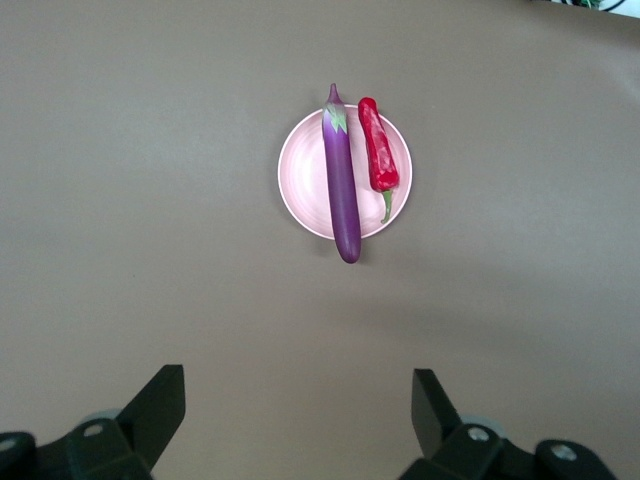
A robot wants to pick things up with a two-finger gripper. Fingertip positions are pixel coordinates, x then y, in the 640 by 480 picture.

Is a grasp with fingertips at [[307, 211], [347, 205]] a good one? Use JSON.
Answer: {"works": false, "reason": "finger_hits_object"}

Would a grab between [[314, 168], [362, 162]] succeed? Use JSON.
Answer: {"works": true}

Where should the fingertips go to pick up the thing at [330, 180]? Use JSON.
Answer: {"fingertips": [[319, 178], [359, 173]]}

